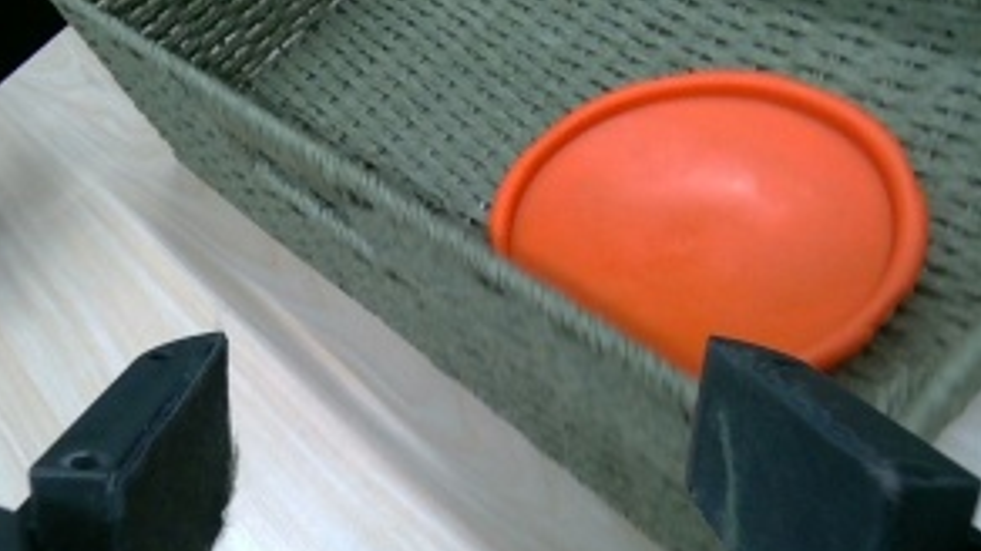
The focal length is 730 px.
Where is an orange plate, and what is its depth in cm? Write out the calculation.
Position in the image: (713, 206)
Edge pixels: (572, 112), (890, 313)
Size in pixels = √((890 - 572)² + (313 - 112)²) = 376 px
Actual size ≈ 14.4 cm
Depth = focal length · actual size / size in pixels = 730 · 14.4 / 376 = 28.0 cm
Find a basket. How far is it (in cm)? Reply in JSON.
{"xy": [347, 62], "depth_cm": 41.9}
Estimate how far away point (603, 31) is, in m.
0.363
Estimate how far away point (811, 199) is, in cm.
26.7
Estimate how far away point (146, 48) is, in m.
0.278
